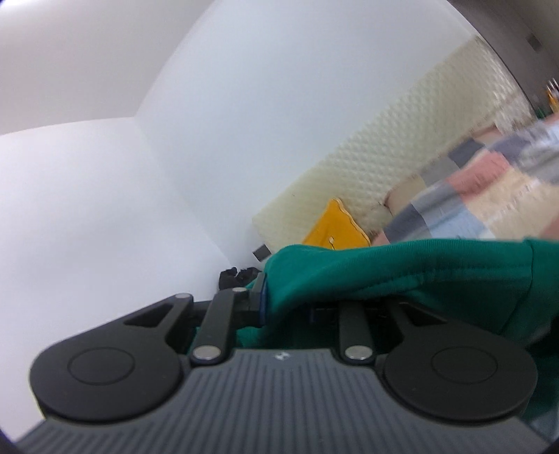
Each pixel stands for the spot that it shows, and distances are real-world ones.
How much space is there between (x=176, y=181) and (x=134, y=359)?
7.207ft

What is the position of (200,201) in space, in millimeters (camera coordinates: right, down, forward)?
(-676, -121, 1982)

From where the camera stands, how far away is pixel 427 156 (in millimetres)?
1111

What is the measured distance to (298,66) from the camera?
1358 mm

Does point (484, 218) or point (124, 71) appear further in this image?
point (124, 71)

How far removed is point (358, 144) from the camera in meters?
1.277

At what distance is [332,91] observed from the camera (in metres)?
1.318

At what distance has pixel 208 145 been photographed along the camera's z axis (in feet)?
5.885

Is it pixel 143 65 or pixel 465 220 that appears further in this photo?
pixel 143 65

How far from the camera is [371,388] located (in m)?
0.045

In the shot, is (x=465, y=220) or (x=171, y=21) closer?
(x=465, y=220)

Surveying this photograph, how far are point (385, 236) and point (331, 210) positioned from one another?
0.390m

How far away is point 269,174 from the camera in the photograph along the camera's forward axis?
163.9 centimetres

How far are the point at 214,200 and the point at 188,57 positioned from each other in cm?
116.6

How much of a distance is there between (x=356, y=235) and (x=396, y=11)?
4.203 ft

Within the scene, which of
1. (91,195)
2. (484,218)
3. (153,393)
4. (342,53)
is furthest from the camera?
(91,195)

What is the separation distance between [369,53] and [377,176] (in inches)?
27.31

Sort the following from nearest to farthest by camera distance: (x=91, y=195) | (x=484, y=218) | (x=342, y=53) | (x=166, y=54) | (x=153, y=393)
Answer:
(x=153, y=393)
(x=484, y=218)
(x=342, y=53)
(x=91, y=195)
(x=166, y=54)

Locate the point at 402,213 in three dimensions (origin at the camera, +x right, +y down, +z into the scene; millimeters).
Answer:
(469, -14, 969)

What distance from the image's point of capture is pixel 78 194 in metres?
1.327

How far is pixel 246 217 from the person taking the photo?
5.974ft

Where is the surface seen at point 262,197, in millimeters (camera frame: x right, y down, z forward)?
(-149, -131, 1706)

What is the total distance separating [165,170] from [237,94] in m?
0.949
